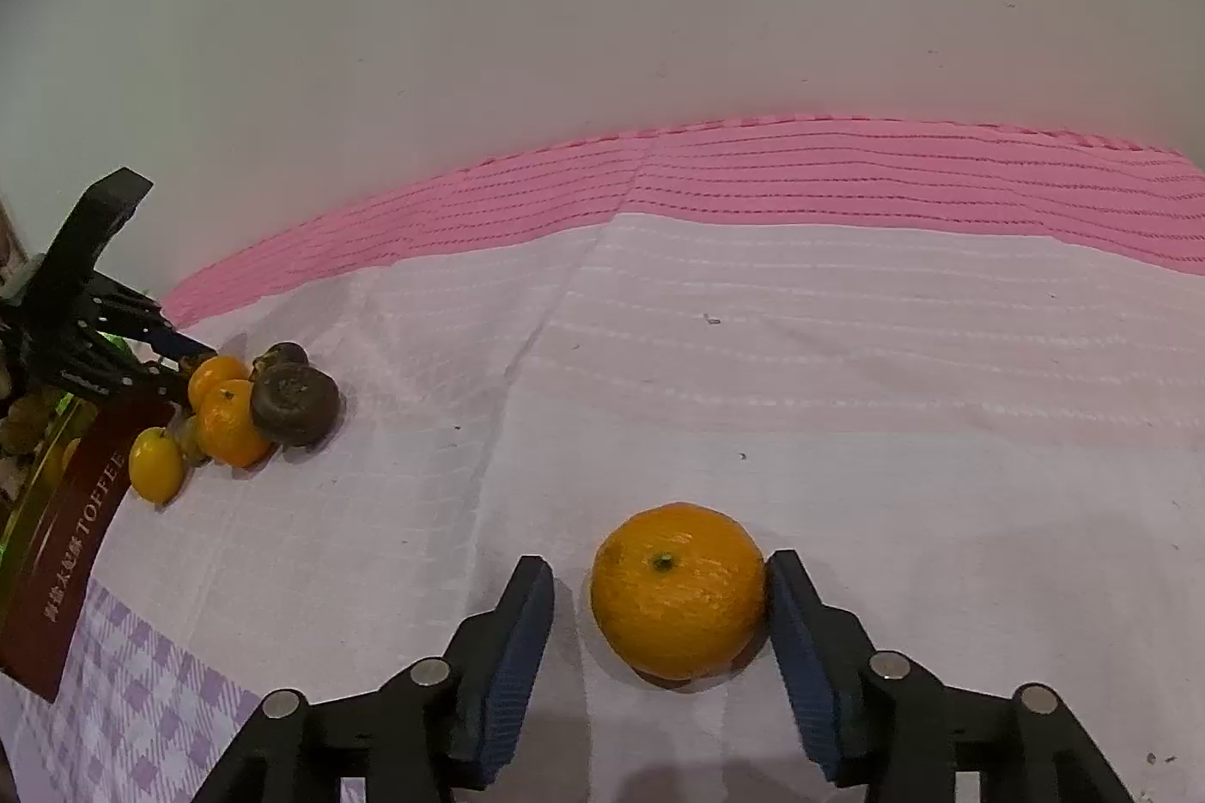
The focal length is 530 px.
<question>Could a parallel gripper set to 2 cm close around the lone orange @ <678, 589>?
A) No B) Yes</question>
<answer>A)</answer>
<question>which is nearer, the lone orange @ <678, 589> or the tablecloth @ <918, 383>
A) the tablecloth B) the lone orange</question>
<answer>B)</answer>
